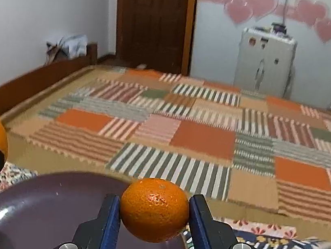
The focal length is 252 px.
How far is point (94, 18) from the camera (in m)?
2.330
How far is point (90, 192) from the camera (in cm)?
24.4
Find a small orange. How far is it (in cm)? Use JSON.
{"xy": [155, 210], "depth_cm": 10.8}
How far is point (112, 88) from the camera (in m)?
1.051
